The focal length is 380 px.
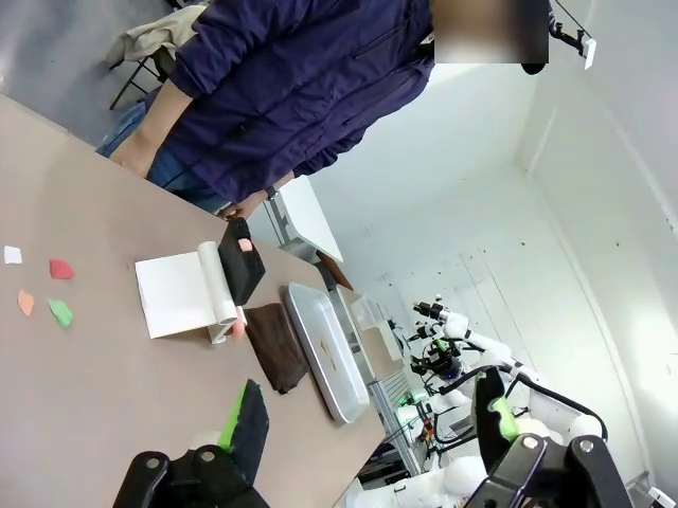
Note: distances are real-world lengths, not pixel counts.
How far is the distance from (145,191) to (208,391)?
1.081 ft

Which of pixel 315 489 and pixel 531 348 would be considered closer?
pixel 315 489

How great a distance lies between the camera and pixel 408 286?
4058 mm

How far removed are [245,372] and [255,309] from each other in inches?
5.63

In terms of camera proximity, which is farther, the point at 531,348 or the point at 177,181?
the point at 531,348

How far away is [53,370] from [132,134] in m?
0.566

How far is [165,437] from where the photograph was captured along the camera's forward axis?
1.254 feet

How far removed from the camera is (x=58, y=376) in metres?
0.289

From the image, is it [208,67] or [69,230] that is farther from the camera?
[208,67]

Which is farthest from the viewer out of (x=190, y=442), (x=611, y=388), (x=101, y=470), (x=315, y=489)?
(x=611, y=388)

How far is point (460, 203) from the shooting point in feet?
13.641

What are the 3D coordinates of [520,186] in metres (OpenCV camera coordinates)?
(2.197, -0.875, 4.031)

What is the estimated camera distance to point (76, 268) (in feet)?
1.208

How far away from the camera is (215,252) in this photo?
0.481 metres

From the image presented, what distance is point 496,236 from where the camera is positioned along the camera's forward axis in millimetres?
3958

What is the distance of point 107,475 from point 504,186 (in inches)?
178.12

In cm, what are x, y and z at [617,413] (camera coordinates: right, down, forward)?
(309.5, 163.6, 310.4)

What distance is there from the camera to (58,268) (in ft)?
1.120

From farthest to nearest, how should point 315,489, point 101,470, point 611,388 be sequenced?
point 611,388
point 315,489
point 101,470

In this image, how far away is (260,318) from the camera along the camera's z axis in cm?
69.5

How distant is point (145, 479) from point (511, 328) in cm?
412.0

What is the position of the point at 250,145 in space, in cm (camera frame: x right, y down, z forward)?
(-16.6, -24.0, 75.5)

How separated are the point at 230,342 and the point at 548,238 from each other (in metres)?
4.146
